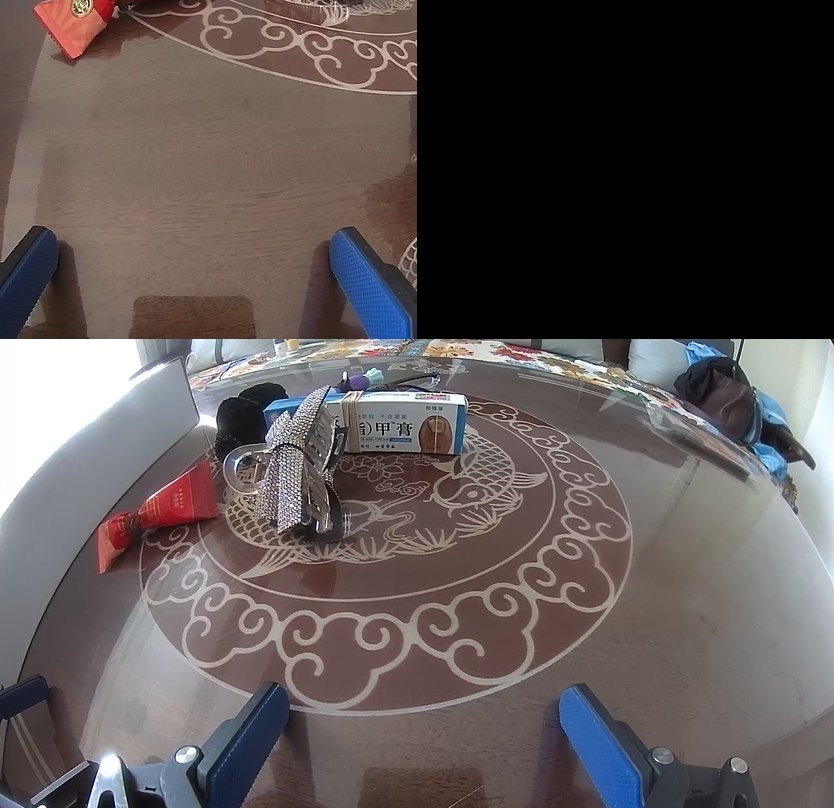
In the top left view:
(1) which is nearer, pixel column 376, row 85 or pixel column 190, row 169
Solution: pixel column 190, row 169
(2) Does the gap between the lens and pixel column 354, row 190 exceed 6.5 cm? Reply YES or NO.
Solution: YES.
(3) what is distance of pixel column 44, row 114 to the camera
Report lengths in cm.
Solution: 14.0
